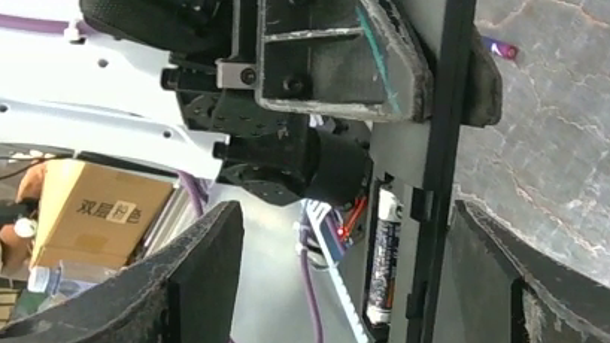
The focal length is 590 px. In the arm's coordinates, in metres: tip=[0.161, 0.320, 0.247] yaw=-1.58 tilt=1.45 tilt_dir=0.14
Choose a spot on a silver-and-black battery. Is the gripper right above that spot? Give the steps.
Silver-and-black battery: at (390, 208)
Spot straight below the gripper: (398, 227)
Offset right in the image ~ -0.004 m
Offset up in the image ~ 0.008 m
Image right, in the arm's axes = (cos(yaw), sin(yaw)) = (cos(-1.58), sin(-1.58)) = (-0.009, -1.000)
Image up, in the arm's axes = (-sin(yaw), cos(yaw)) = (1.000, -0.009)
Move = offset right * image right + offset up * image up = -0.004 * (-0.009, -1.000) + 0.008 * (1.000, -0.009) = (0.008, 0.004) m
Target = tip + move = (0.161, 0.320) + (0.008, 0.004) = (0.169, 0.324) m
Distance to move = sqrt(0.008**2 + 0.004**2) = 0.009 m
Lined up (within 0.02 m)? 0.009 < 0.02, so yes
